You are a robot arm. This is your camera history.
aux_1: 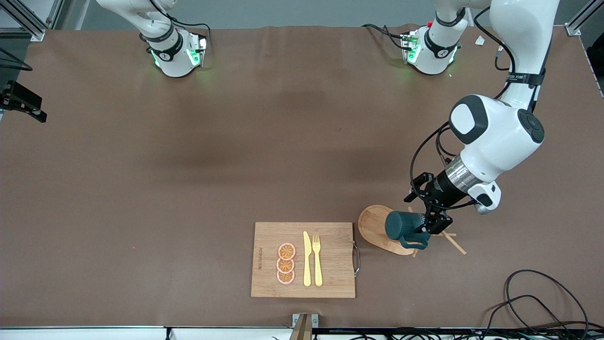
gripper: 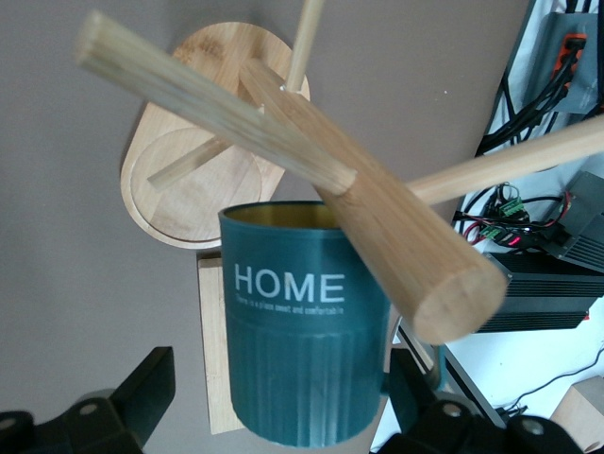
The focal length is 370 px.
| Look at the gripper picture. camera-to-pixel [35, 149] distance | 29.8 cm |
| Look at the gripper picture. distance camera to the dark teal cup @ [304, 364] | 14.1 cm |
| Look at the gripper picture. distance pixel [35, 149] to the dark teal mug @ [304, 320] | 29.2 cm |
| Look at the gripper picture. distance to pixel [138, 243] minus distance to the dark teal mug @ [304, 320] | 23.4 cm |
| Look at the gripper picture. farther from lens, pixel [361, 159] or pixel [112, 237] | pixel [112, 237] |
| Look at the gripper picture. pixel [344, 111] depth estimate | 35.6 cm |
